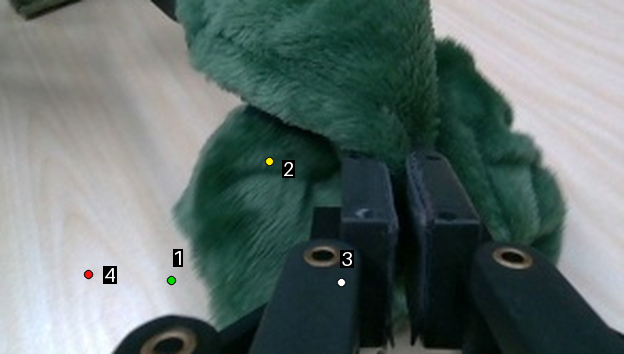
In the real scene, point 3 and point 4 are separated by 17.8 centimetres, point to point.
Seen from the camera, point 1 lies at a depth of 20.1 centimetres.
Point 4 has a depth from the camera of 20.9 centimetres.
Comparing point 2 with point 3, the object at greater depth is point 2.
